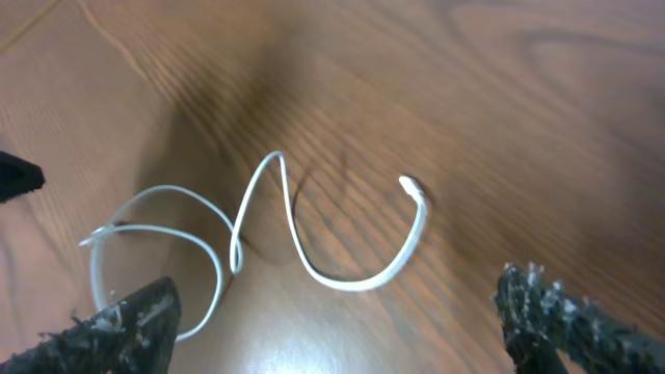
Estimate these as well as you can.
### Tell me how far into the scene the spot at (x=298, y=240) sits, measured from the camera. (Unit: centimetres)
26.6 cm

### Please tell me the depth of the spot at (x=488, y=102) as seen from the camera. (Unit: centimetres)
26.7 cm

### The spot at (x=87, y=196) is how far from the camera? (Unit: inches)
13.6 in

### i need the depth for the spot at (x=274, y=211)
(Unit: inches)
11.1 in

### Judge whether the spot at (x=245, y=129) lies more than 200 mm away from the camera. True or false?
true

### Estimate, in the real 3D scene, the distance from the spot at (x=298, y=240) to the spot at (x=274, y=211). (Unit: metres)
0.034 m

